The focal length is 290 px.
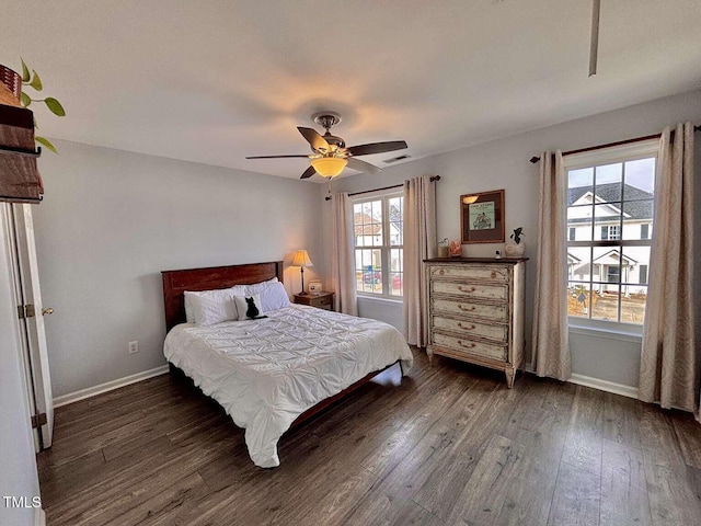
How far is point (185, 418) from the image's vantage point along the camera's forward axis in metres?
2.48

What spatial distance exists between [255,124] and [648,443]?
12.7 feet

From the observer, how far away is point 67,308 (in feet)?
9.16

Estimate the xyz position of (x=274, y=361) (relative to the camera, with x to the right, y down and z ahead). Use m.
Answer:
(-0.58, 0.75, 2.21)

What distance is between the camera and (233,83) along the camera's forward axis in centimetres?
194

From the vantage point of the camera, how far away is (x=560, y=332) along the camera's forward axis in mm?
2861

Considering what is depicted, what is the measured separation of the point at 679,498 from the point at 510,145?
3.00 metres

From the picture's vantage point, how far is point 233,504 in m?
1.64

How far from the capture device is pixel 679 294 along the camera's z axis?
2.32 m

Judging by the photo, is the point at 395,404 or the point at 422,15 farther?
the point at 395,404

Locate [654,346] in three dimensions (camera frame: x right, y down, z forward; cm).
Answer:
(253, 70, 242)

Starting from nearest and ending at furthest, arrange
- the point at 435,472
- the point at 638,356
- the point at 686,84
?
the point at 435,472, the point at 686,84, the point at 638,356

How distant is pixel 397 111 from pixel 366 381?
8.14 ft

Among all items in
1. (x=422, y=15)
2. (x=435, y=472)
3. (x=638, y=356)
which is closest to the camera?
(x=422, y=15)

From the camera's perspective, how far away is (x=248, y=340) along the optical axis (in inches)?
107

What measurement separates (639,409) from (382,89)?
3283 millimetres

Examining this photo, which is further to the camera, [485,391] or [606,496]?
[485,391]

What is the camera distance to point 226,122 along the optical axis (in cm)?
252

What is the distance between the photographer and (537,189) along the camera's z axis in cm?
301

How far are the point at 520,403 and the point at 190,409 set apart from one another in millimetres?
2948

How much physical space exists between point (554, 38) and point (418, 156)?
85.4 inches

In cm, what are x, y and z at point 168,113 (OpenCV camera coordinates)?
(-146, -120, 233)
